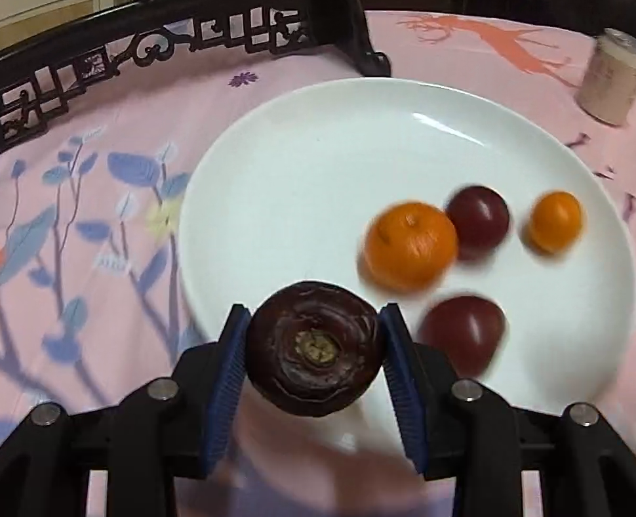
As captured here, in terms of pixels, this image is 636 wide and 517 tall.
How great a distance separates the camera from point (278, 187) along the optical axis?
235mm

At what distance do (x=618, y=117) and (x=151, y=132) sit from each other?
441 millimetres

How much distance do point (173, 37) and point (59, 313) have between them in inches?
9.33

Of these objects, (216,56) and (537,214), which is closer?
(537,214)

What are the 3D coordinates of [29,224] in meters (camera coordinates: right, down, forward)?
(-0.199, -0.018, 0.226)

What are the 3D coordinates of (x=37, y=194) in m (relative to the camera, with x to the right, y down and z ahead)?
(-0.205, -0.041, 0.241)

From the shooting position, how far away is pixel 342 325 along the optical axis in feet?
0.361

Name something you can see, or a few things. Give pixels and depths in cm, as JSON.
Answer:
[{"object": "white plate", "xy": [313, 163], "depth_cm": 25.0}, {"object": "dark purple mangosteen", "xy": [317, 346], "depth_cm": 10.8}]

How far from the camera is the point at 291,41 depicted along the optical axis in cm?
34.6

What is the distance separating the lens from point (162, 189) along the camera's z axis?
0.242 m

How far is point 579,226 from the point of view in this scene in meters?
0.196

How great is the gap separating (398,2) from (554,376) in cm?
103.5

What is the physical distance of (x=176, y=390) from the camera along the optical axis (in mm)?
80

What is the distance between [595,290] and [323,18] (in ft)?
1.066

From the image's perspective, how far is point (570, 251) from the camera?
0.701ft

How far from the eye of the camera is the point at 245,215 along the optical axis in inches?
8.56

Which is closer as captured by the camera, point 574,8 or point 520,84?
point 520,84

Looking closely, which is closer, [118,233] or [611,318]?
[611,318]
